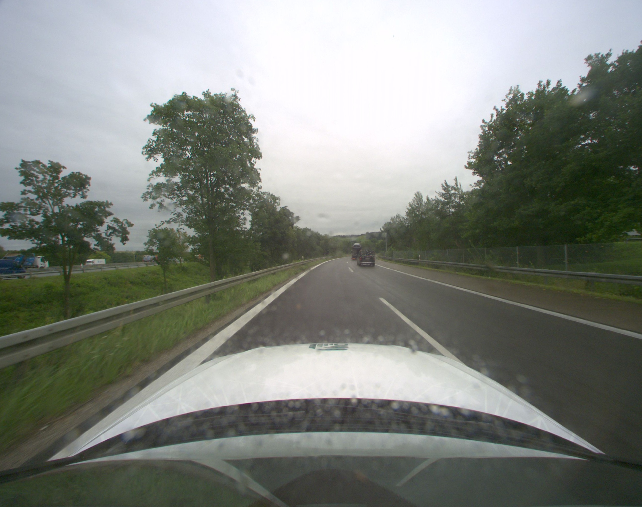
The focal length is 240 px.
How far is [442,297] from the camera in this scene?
846 cm

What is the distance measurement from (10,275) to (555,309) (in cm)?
4031

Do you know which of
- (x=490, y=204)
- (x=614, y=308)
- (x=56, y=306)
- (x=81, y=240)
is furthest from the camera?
(x=56, y=306)

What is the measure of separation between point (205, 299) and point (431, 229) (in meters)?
27.9

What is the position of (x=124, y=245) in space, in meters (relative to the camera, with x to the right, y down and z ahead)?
(-18.33, -0.58, 21.90)

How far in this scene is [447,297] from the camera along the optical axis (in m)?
8.32

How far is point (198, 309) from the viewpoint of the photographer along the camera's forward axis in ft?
19.2

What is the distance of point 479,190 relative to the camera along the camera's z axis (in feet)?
63.3

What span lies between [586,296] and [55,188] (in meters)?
33.8

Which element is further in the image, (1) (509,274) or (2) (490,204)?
(2) (490,204)

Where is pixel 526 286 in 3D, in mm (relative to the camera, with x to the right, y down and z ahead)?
(9313, 1580, 11100)

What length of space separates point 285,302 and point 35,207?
23952 mm

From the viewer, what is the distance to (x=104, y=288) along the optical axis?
2905 centimetres

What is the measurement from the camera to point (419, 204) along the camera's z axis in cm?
3645

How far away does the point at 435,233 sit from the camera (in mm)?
29824

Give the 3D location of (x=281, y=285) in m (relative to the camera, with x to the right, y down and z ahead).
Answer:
(-2.17, 1.61, 11.85)

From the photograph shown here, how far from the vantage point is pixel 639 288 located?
806 cm

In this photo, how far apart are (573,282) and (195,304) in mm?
14599

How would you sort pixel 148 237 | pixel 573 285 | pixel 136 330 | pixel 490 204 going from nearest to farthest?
pixel 136 330
pixel 573 285
pixel 490 204
pixel 148 237

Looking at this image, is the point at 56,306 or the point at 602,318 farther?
the point at 56,306

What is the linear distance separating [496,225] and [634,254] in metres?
21.4

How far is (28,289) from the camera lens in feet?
74.3

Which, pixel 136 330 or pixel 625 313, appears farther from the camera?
pixel 625 313
